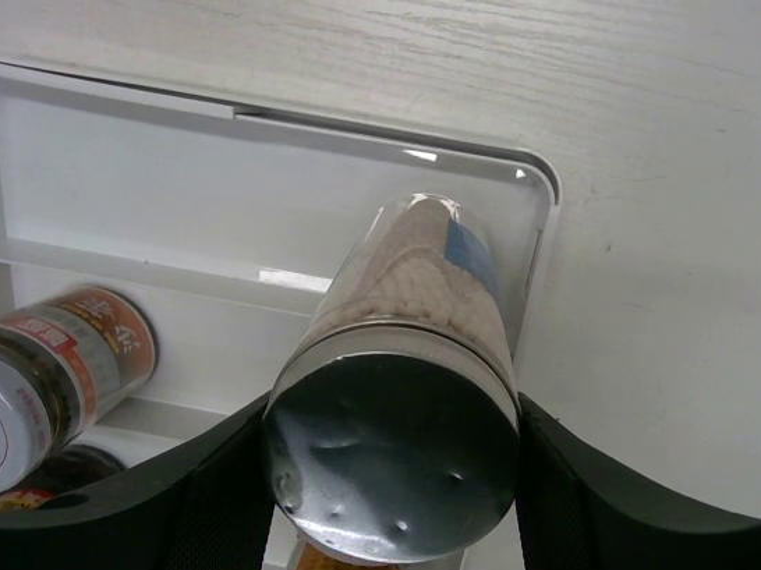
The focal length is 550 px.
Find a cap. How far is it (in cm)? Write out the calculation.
Pixel: (13, 431)
Edges: (13, 367), (13, 485)
Span in pixels = 485 - 367 = 118 px
Physical span ~ 4.7 cm
Distance from the camera = focal length * physical span / span in pixels = 550 * 4.7 / 118 = 21.9 cm
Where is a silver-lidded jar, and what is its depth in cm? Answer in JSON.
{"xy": [390, 418], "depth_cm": 10.9}
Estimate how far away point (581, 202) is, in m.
0.253
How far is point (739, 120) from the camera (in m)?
0.236
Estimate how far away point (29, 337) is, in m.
0.221
